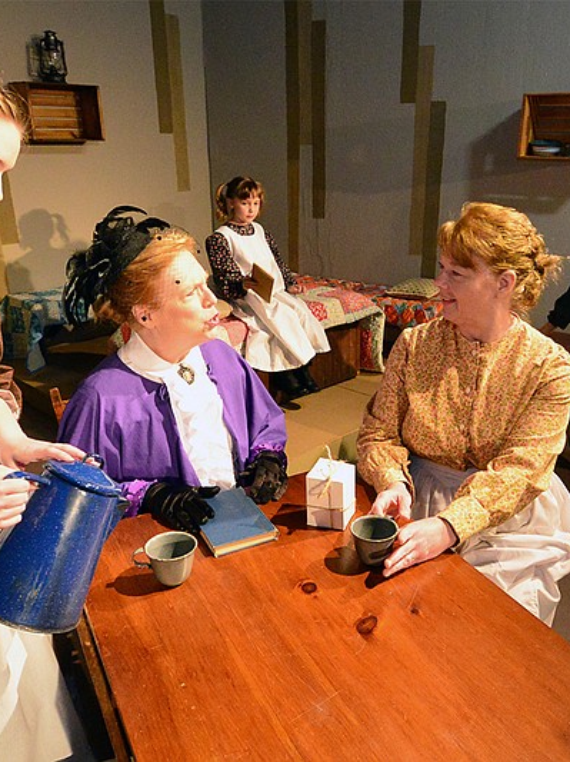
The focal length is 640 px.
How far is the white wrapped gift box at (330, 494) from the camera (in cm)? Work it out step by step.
Endpoints: (330, 458), (330, 529)
Actual size: about 15.0 cm
Size in the image = 529 - 458 = 71 px
Depth = focal length * actual size / size in the image = 640 * 15.0 / 71 = 135.2 cm
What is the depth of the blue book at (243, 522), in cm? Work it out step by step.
Endpoints: (199, 536), (266, 515)
Actual size: about 14.8 cm
Size in the image = sqrt((266 - 199)^2 + (536 - 515)^2) = 70 px
Depth = focal length * actual size / size in the image = 640 * 14.8 / 70 = 135.3 cm
